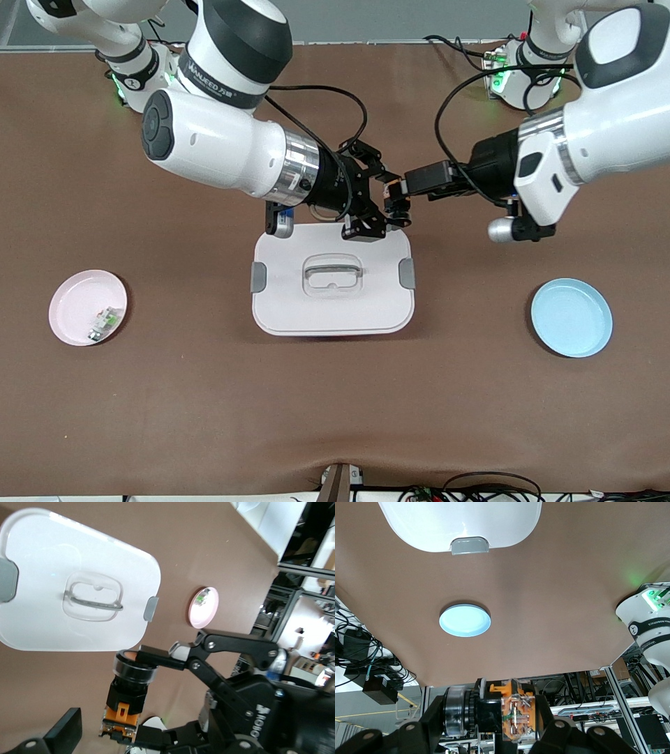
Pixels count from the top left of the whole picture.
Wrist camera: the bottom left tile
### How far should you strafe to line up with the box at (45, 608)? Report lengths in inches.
7.4 inches left

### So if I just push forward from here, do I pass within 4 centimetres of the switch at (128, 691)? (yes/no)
Yes

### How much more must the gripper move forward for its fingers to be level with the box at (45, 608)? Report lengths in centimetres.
22.0 centimetres

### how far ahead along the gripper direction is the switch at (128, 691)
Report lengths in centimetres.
0.9 centimetres

